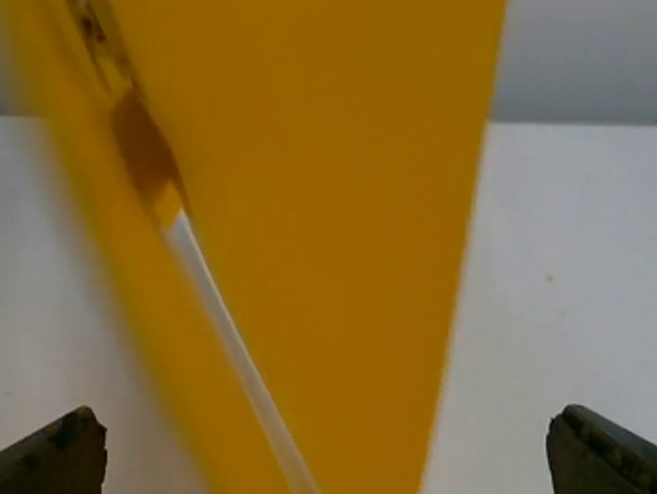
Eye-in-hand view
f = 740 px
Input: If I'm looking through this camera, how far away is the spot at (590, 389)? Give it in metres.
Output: Approx. 0.382 m.
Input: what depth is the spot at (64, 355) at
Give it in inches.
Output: Approx. 14.0 in.
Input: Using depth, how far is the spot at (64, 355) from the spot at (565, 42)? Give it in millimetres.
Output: Approx. 478 mm.
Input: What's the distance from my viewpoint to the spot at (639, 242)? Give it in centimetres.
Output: Approx. 46.2 cm.
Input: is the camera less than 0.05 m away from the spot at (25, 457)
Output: No.
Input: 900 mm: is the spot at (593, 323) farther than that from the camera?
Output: No.
